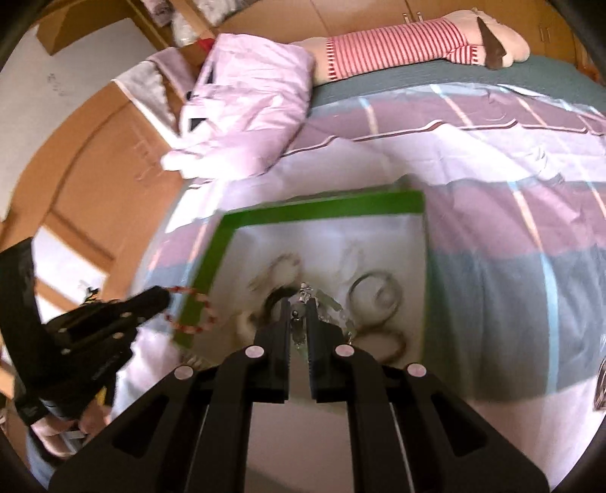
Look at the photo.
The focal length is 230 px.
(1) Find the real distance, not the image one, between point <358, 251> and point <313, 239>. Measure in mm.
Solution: roughly 70 millimetres
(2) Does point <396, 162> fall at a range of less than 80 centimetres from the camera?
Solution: yes
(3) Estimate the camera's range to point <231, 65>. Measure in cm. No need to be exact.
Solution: roughly 50 centimetres
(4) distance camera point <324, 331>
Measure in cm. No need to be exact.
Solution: roughly 10 centimetres
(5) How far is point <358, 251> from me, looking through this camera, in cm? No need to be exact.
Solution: roughly 28 centimetres
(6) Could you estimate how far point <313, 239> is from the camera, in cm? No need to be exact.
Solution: roughly 33 centimetres
